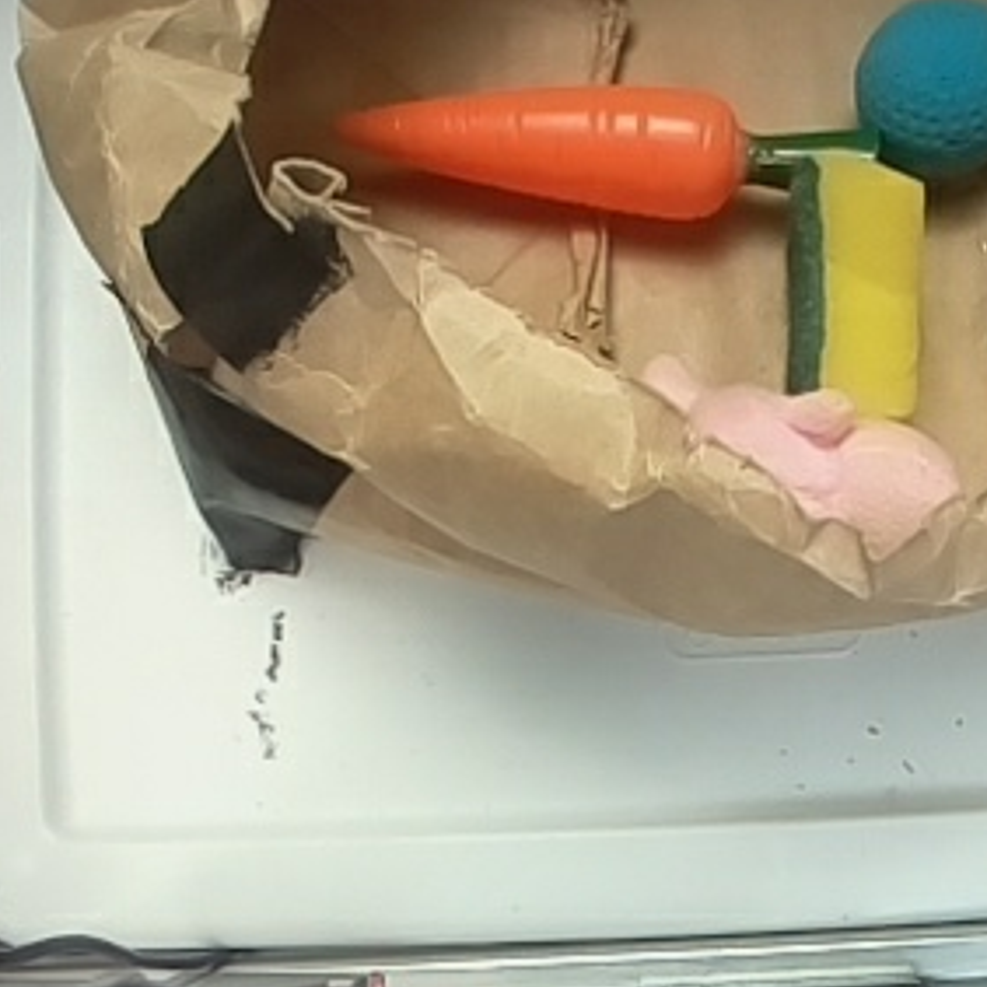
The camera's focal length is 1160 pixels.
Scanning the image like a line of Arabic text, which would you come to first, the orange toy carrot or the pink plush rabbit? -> the pink plush rabbit
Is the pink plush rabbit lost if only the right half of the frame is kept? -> no
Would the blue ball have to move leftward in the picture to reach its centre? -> yes
